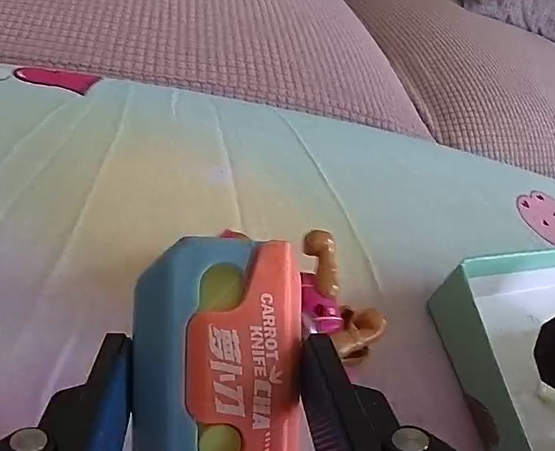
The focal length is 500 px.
When you look at this picture and think about how far things are from the camera, which would you say is nearer, the point at [403, 264] or the point at [9, 362]?
Answer:
In the depth comparison of the point at [403, 264] and the point at [9, 362], the closer one is the point at [9, 362].
What's the depth to the point at [46, 223]?
Answer:
Seen from the camera, the point at [46, 223] lies at a depth of 7.5 inches.
From the camera's point of view, is the point at [492, 366] more than 10 inches away?
Answer:
No
How far from the camera would you say the point at [386, 37] is?
Answer:
From the lens, the point at [386, 37] is about 22.7 inches away.
Out of the point at [67, 385] and the point at [462, 220], which is closer in?
Answer:
Comparing the point at [67, 385] and the point at [462, 220], the smaller distance from the camera belongs to the point at [67, 385].
